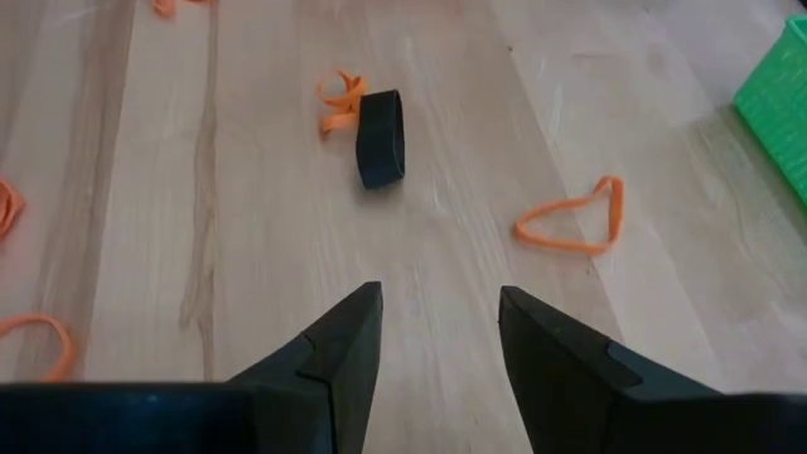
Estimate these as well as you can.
Pointing the fingers straight at the green basket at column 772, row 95 calls for a shift of 22.0 cm right and 4.5 cm up.
The fingertips would draw level with the orange strip at column 534, row 238 after a forward move of 10.2 cm.
Depth-wise, along the approach, the green basket lies in front of the fingers by 17.4 cm.
In this image, the orange strip at column 534, row 238 sits on the gripper's right.
